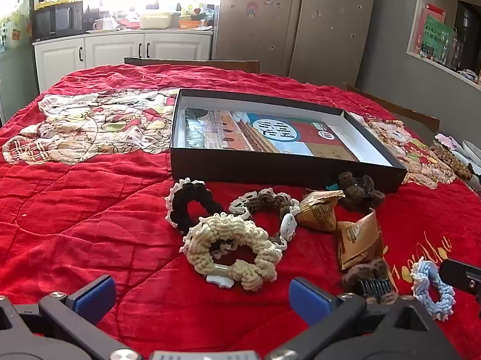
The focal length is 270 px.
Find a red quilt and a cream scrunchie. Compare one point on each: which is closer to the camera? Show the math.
Red quilt: pixel (21, 231), depth ≈ 22.3 cm
Cream scrunchie: pixel (223, 226), depth ≈ 20.1 cm
Comparison: 20.1 < 22.3
Closer to the camera: cream scrunchie
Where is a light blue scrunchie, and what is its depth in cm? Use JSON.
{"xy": [425, 273], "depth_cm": 19.2}
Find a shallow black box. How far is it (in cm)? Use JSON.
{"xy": [229, 165], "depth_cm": 28.9}
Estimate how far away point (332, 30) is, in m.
1.203
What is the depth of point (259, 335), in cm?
17.5
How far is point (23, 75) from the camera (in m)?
1.630
